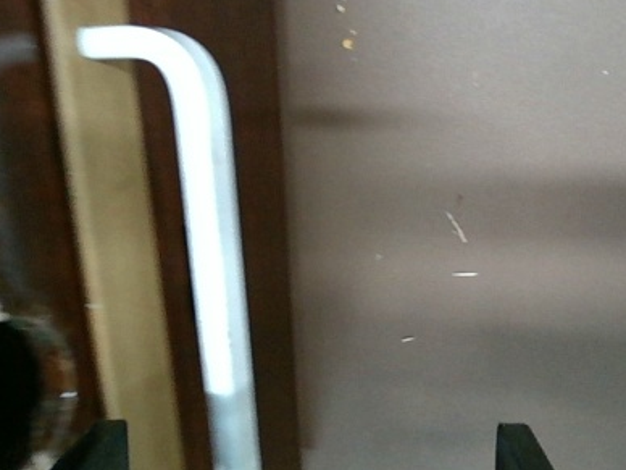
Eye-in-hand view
Where in the image can you see a white handle? (213, 291)
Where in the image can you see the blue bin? No blue bin in view, so I can't say.
